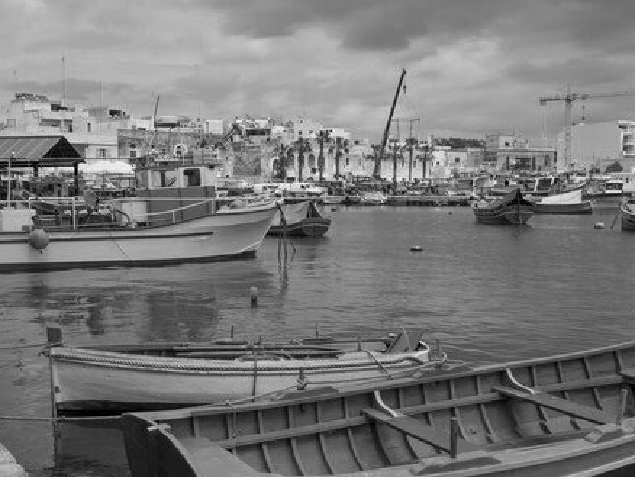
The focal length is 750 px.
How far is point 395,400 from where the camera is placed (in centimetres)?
893

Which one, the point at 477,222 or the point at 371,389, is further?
the point at 477,222

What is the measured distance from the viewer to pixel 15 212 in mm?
29678

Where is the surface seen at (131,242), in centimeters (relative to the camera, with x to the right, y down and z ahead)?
(-757, 18, 3061)

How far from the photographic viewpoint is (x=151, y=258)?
31118 mm

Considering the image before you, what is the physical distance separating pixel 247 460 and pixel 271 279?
22.1 m

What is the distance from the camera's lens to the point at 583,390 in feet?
33.2

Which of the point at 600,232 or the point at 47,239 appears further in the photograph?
the point at 600,232

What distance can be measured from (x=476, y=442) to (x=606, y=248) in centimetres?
4084

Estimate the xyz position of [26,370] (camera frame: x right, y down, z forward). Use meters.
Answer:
(-5.52, 2.51, 14.27)

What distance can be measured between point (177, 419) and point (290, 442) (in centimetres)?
127

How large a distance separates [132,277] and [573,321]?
16.2 meters

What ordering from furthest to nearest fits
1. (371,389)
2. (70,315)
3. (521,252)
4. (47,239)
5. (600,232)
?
(600,232), (521,252), (47,239), (70,315), (371,389)

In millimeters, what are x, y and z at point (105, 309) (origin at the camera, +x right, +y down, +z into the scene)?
(-6197, 2078, 21933)

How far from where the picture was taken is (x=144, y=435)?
6.62m

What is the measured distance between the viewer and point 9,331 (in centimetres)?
1868

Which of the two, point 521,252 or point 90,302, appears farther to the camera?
point 521,252

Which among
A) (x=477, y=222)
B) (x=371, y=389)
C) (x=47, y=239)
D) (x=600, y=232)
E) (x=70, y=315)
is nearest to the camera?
(x=371, y=389)

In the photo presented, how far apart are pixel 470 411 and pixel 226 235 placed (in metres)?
24.8

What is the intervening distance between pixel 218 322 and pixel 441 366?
10189 millimetres

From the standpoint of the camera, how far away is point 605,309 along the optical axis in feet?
74.3

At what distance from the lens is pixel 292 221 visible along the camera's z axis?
171 feet

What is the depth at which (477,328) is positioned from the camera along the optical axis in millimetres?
19382
